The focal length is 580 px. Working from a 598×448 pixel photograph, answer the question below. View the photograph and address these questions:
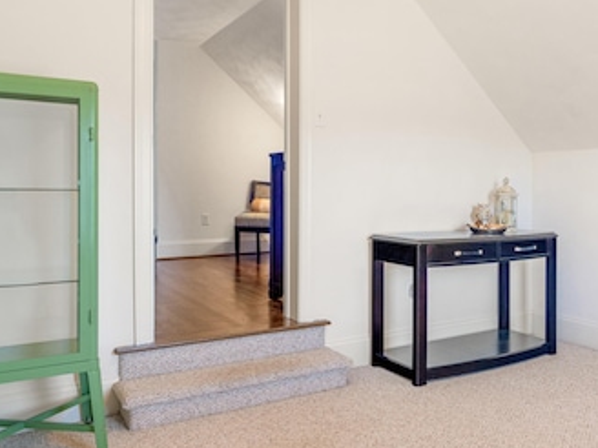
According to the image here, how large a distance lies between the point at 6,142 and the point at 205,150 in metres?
4.38

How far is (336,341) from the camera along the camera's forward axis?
3355 millimetres

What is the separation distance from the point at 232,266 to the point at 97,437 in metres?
3.71

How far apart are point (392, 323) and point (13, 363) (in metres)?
2.10

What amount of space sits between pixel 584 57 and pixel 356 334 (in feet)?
6.64

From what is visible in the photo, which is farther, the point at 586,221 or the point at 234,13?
the point at 234,13

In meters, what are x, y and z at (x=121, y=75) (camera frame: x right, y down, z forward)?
(-0.81, -0.69, 2.75)

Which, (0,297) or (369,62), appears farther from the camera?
(369,62)

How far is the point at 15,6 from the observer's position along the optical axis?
253 centimetres

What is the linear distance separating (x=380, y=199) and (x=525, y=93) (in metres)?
1.18

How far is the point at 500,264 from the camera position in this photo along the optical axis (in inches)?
153

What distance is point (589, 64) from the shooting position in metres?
3.11

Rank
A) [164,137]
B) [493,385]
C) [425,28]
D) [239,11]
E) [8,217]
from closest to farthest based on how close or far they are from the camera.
[8,217]
[493,385]
[425,28]
[239,11]
[164,137]

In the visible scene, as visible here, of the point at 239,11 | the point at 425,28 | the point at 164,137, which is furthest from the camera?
the point at 164,137

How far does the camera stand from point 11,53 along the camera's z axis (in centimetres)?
254

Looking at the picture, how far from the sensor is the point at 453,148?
373 centimetres

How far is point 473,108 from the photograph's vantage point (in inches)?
149

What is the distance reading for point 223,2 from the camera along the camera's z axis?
16.0 ft

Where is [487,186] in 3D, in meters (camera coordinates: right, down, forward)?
(1.30, -0.26, 3.89)

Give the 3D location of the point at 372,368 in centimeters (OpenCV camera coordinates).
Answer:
(44, 84, 336)

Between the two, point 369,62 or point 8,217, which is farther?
point 369,62

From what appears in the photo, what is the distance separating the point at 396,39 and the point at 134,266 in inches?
79.9

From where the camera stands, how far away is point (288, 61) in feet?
10.8
